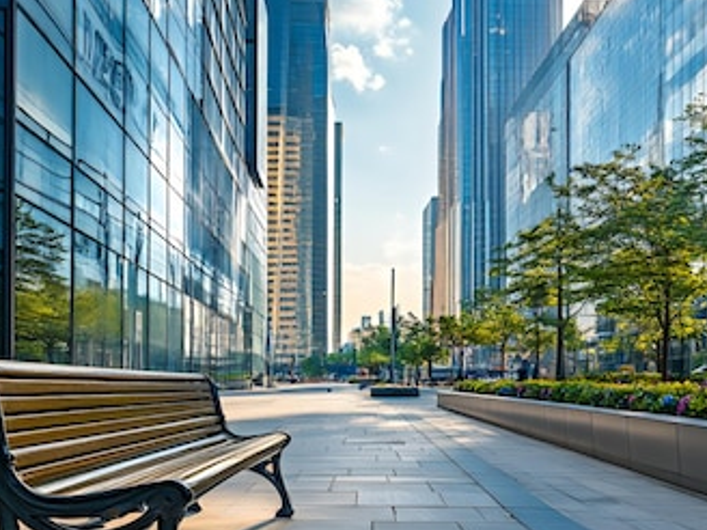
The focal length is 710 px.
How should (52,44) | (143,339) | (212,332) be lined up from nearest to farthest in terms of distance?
(52,44) < (143,339) < (212,332)

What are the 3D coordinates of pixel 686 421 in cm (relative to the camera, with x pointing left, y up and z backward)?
(-356, -168, -761)

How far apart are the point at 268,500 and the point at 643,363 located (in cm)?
5613

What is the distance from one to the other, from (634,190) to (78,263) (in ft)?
48.3

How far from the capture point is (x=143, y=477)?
351 centimetres

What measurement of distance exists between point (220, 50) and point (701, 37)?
3553cm

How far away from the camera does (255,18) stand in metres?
56.8

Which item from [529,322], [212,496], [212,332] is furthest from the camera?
[212,332]

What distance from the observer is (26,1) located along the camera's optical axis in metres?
17.9

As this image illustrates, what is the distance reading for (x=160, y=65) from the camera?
28.0 meters

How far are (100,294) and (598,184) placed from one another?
14.2 meters

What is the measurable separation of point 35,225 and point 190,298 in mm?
15084

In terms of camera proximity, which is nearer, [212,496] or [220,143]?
[212,496]

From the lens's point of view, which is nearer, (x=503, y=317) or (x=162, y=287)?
(x=162, y=287)

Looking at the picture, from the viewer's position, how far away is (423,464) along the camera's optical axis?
9.52m

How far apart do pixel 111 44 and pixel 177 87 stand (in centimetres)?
832

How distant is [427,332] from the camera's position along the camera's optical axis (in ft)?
178

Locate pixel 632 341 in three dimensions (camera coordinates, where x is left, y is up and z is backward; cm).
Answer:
(-1060, -294, -2719)

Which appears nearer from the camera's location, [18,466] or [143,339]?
[18,466]

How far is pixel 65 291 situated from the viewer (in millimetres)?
18742

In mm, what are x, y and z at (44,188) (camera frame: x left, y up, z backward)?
(7896, 1931, -18248)

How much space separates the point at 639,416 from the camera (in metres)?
8.79

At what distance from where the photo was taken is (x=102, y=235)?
834 inches
